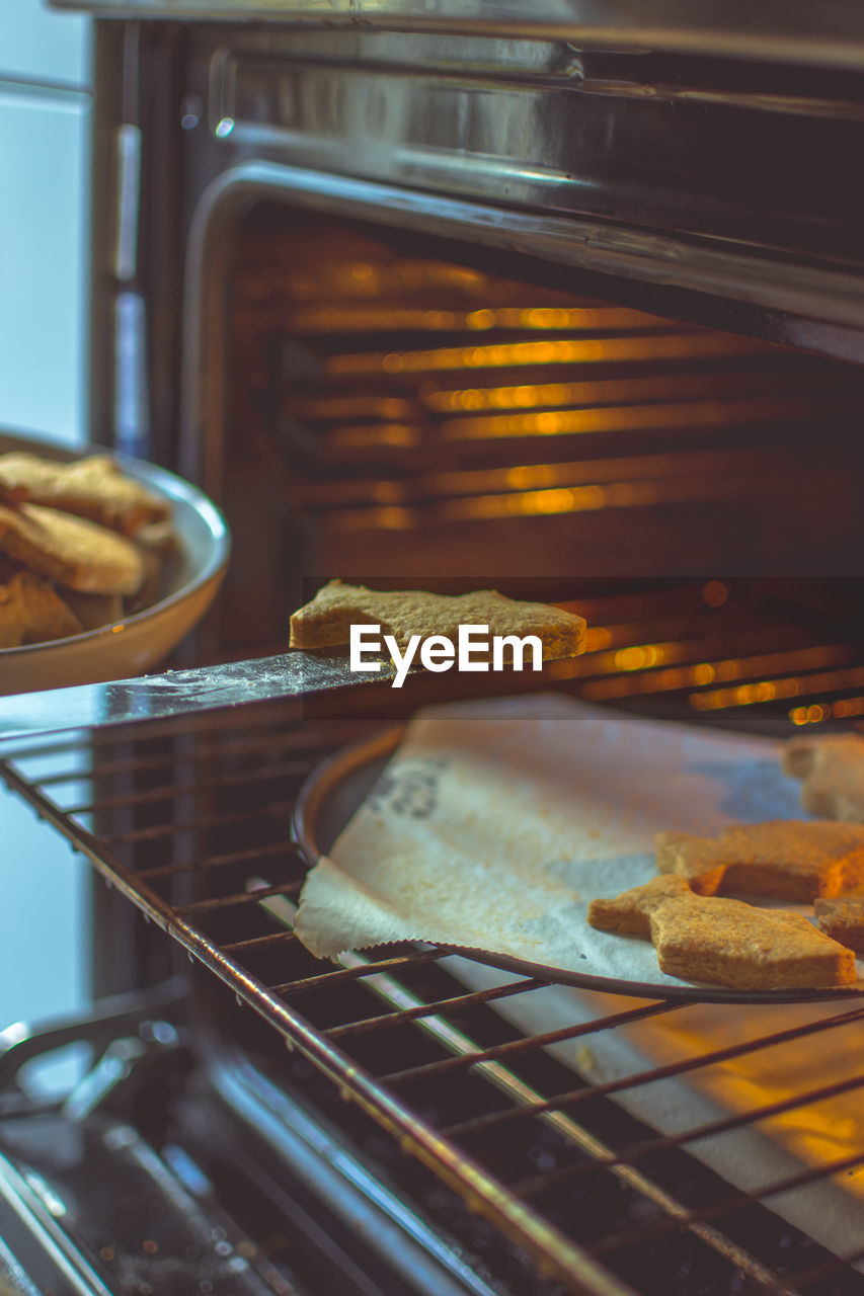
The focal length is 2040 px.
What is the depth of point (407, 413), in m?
0.872
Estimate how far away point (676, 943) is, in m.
0.589
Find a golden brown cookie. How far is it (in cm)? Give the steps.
Position in the image: (430, 617)
Opposite edges: (296, 612), (583, 625)
Span in pixels = √((583 − 296)² + (625 − 612)²) = 287 px
Physical span ≈ 8.5 cm
Distance from the camera = focal length × physical span ÷ span in pixels = 2040 × 8.5 ÷ 287 = 60.4 cm
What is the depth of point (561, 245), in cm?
59.3
